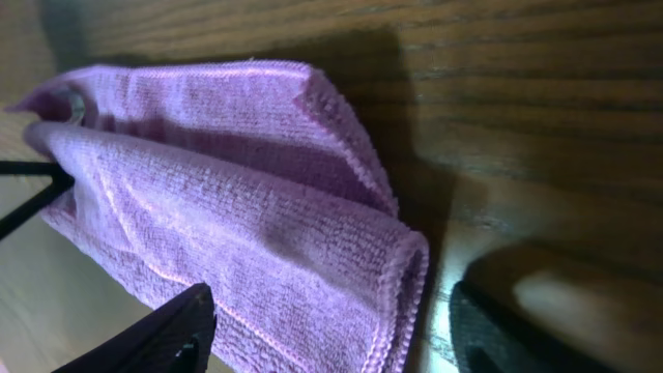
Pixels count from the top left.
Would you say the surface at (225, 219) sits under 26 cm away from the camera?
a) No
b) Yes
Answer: b
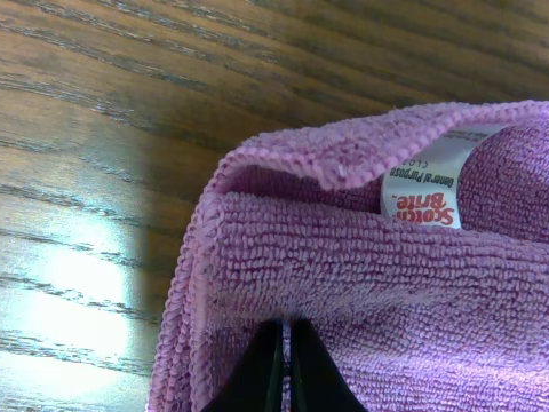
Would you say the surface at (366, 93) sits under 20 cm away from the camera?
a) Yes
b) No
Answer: a
